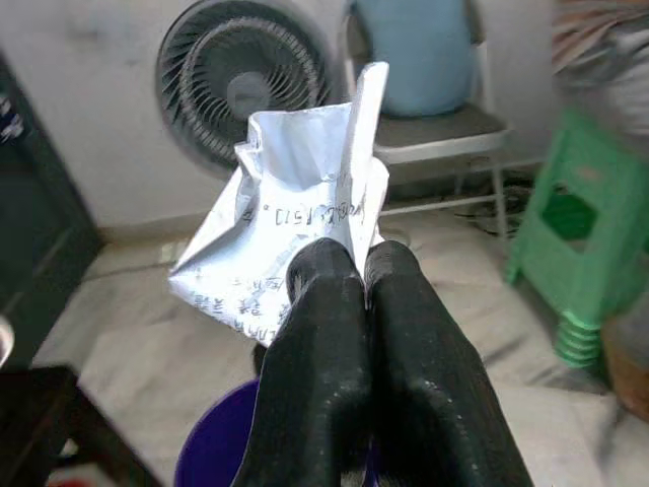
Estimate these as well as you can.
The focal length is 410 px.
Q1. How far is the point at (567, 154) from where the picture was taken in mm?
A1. roughly 878 millimeters

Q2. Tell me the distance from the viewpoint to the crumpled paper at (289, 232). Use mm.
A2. roughly 126 millimeters

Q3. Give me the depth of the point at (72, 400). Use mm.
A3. roughly 543 millimeters

